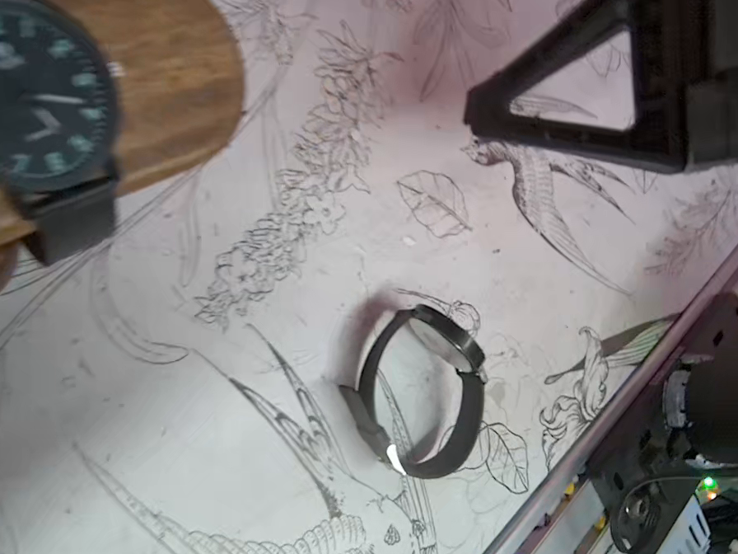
Query: closest to cam between the dark-dial watch at pixel (15, 98) and the stand at pixel (156, 64)?
Result: dark-dial watch
Query: closest to cam between pixel (32, 332) and pixel (433, 101)?
Result: pixel (32, 332)
Query: closest to cam between pixel (425, 3) and pixel (35, 349)?
Result: pixel (35, 349)
Query: closest to cam between pixel (267, 182) and pixel (64, 185)?
Result: pixel (64, 185)
Query: What's the camera depth reading for pixel (106, 385) (m)?
Result: 0.206
Query: Next, the distance between the stand at pixel (156, 64) and the dark-dial watch at pixel (15, 98). In m, please.
Result: 0.036
